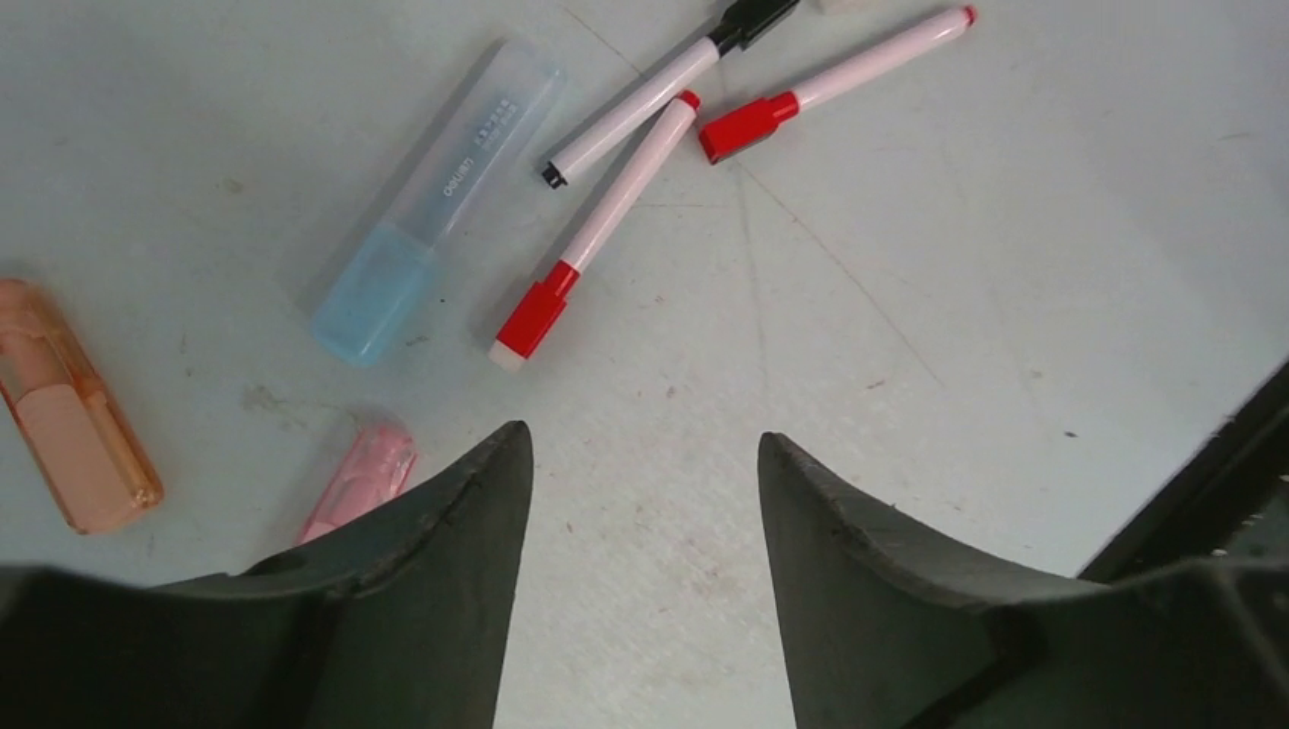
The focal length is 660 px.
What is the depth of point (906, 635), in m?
0.064
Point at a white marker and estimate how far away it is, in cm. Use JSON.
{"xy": [713, 46], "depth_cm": 21.4}
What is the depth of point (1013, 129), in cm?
23.6
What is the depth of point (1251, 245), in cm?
24.9
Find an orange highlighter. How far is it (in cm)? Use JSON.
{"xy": [91, 459], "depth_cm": 20.5}
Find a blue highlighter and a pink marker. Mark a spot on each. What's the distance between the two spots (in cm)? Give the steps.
Blue highlighter: pixel (386, 280), depth: about 20.4 cm
Pink marker: pixel (522, 334), depth: about 21.5 cm
Difference in the image plane: about 4.4 cm
Depth difference = 21.5 - 20.4 = 1.1 cm
Straight-line distance = sqrt(difference in the image plane^2 + depth difference^2) = sqrt(4.4^2 + 1.1^2) = 4.5 cm
